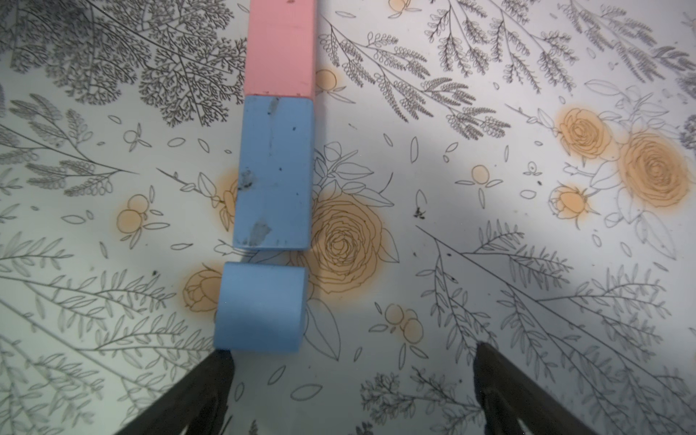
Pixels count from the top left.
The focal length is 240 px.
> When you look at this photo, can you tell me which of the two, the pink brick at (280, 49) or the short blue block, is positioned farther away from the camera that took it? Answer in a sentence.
Of the pink brick at (280, 49) and the short blue block, the one sitting further away is the pink brick.
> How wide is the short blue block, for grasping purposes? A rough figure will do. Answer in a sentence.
The true width of the short blue block is 32 mm.
